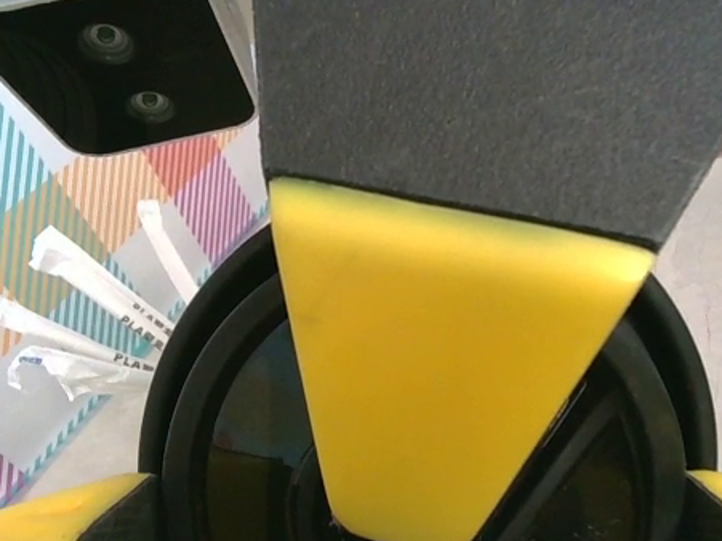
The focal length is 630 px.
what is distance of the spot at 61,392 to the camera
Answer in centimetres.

56.2

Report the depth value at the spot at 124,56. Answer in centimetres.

12.2

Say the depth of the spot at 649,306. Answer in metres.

0.091

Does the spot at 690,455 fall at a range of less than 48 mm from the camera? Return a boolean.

false

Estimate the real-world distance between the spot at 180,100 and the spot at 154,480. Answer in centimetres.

8.0

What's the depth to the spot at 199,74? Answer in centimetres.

13.0

